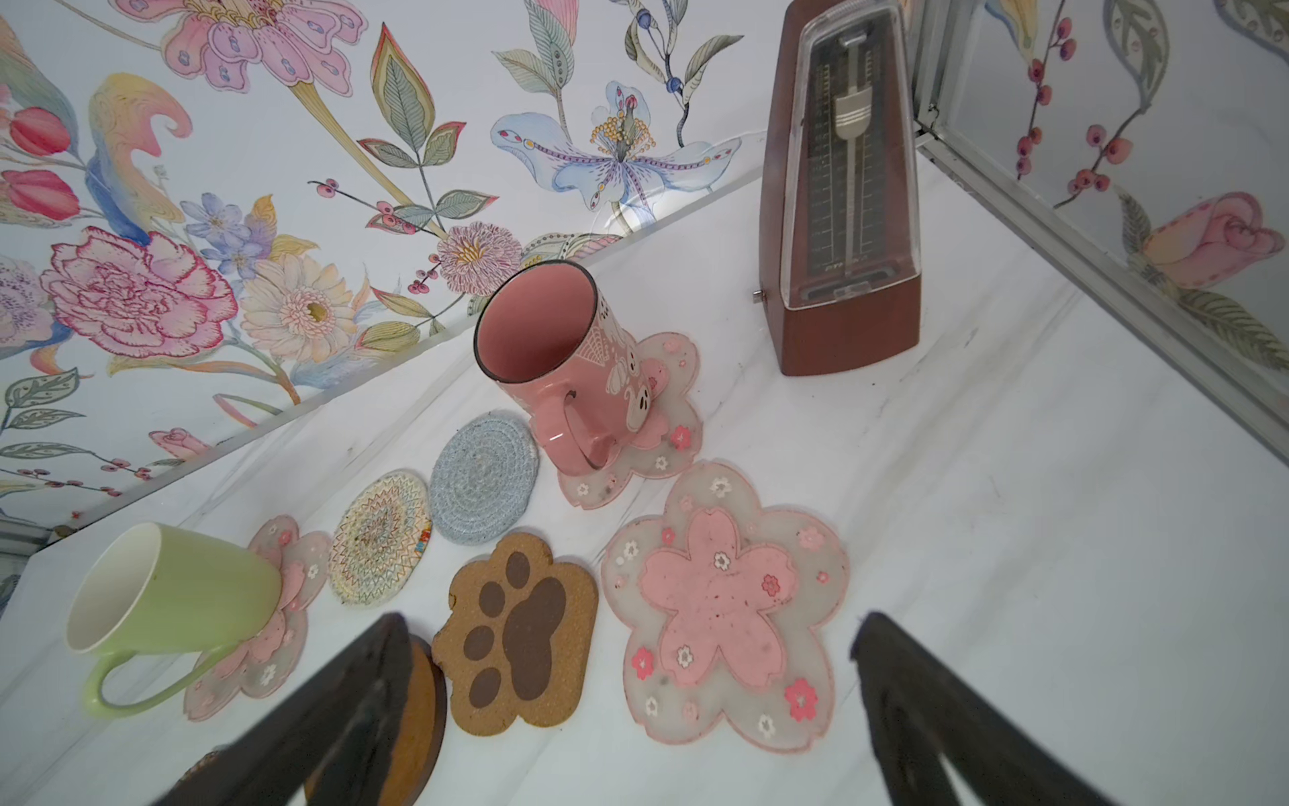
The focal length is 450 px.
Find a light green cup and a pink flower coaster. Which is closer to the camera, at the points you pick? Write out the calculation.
Light green cup: at (176, 592), depth ≈ 32.5 cm
Pink flower coaster: at (727, 575), depth ≈ 28.3 cm
Compare the depths: 28.3 < 32.5
Closer: pink flower coaster
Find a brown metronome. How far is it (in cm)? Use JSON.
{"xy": [839, 295], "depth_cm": 27.5}
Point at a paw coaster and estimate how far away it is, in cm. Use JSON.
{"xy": [512, 645], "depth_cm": 30.4}
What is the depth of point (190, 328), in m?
0.462
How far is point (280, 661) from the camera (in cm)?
36.7
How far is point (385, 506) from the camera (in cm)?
40.1
